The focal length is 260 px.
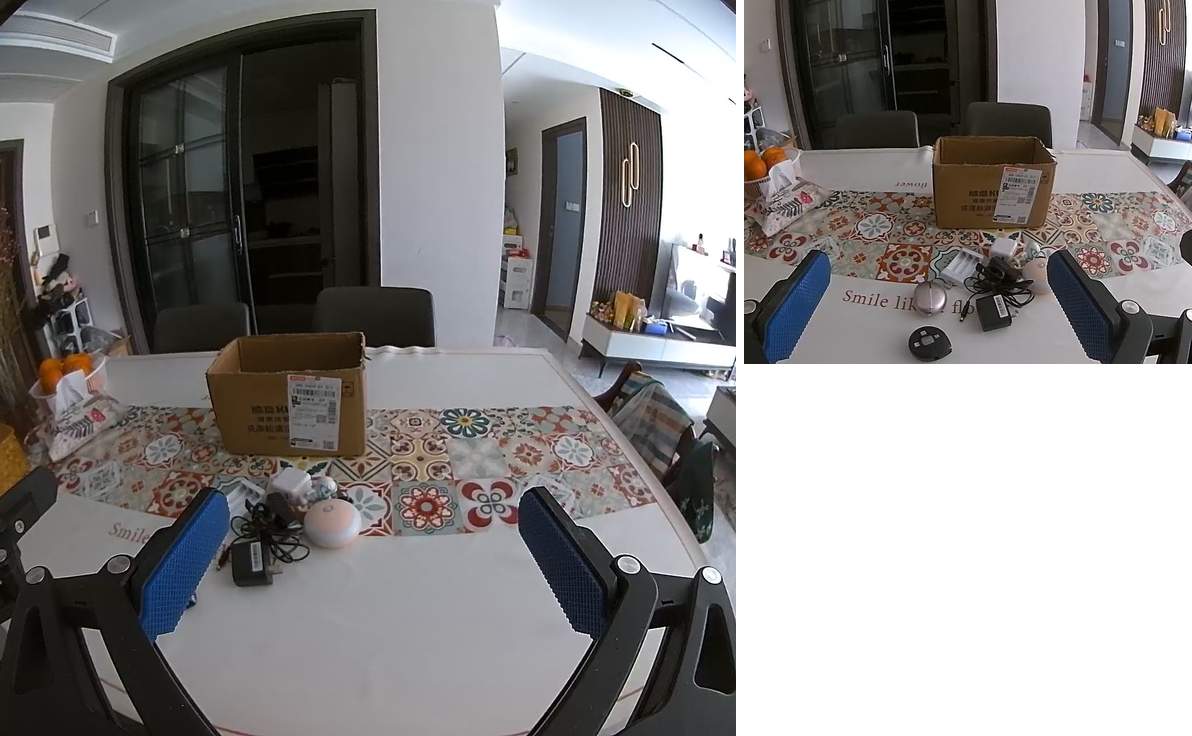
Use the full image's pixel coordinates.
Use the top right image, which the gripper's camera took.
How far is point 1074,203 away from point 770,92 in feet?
7.213

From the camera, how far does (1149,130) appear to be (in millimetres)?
2271

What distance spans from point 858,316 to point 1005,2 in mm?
1700

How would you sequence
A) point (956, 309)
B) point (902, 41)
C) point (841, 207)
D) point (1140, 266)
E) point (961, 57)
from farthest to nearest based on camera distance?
point (902, 41) → point (961, 57) → point (841, 207) → point (1140, 266) → point (956, 309)

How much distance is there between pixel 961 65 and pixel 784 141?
1490mm

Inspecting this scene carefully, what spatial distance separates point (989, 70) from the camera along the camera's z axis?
156.5 cm

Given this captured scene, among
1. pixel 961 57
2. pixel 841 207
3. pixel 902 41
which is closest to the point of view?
pixel 841 207

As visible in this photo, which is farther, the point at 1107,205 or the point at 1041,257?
the point at 1107,205

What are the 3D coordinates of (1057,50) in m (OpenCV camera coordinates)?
(0.599, -0.840, 1.490)

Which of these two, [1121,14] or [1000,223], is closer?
[1000,223]

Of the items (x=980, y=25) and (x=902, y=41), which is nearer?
(x=980, y=25)

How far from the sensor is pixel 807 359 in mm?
270

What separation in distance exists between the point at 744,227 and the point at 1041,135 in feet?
3.636

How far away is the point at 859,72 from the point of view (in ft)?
5.494

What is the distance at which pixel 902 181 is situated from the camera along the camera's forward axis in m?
0.731

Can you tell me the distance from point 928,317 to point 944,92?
8.967 feet

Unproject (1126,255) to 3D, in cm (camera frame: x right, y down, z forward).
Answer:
(34.1, 15.4, 46.9)

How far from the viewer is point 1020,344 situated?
327 millimetres

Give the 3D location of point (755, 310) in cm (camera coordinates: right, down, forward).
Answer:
(-6.7, 4.3, 5.6)

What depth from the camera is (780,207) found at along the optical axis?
0.512m

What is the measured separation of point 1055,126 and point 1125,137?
5.402ft

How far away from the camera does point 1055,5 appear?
52.56 inches

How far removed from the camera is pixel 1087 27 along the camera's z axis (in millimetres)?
3160
